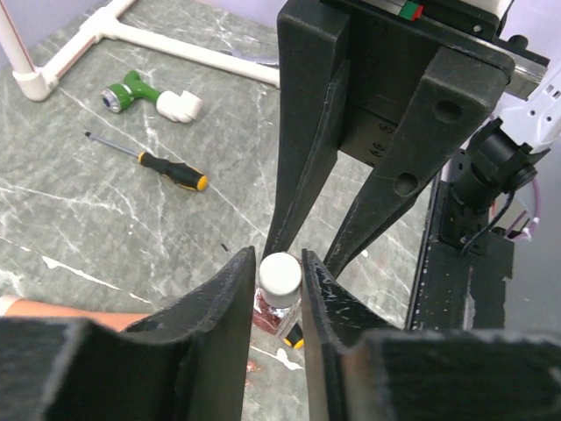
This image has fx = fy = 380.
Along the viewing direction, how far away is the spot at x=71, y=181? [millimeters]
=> About 515 mm.
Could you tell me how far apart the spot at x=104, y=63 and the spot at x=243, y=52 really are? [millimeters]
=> Roughly 243 mm in a straight line.
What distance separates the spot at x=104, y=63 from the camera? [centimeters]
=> It's 65.0 cm away.
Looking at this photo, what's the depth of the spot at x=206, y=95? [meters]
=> Roughly 0.640 m.
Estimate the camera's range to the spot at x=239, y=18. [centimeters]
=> Around 77.9 cm.
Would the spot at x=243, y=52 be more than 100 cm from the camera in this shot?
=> No.
